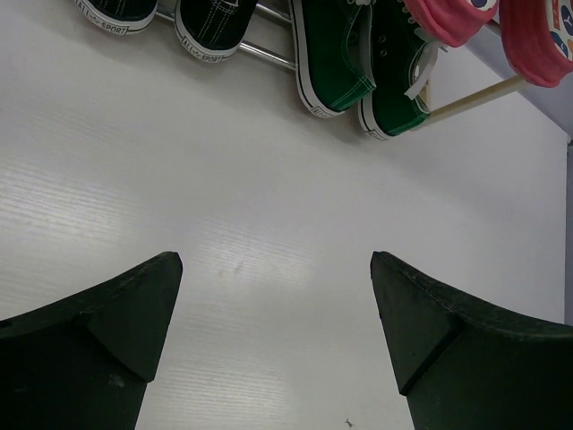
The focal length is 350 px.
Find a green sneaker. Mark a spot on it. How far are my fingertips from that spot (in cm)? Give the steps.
Where the fingertips would meet: at (275, 258), depth ≈ 14.9 cm
Green sneaker: at (335, 78), depth ≈ 35.7 cm
Forward = object depth - fingertip depth = 35.7 - 14.9 = 20.8 cm
Right of the fingertips ≈ 5.3 cm
Down from the fingertips ≈ -16.1 cm
Distance = √(forward² + right² + down²) = √(20.8² + 5.3² + (-16.1)²) = 26.8 cm
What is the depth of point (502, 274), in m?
0.606
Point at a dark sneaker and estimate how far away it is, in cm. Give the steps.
Pixel: (209, 26)
Edge pixels: (175, 31), (245, 31)
Apparent size = 245 - 175 = 70 px
Actual size ≈ 6.2 cm
Distance = focal length × actual size / apparent size = 350 × 6.2 / 70 = 31.0 cm
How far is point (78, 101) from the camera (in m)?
0.304
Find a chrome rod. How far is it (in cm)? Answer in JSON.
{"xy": [257, 51], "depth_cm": 37.3}
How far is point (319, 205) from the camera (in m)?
0.423
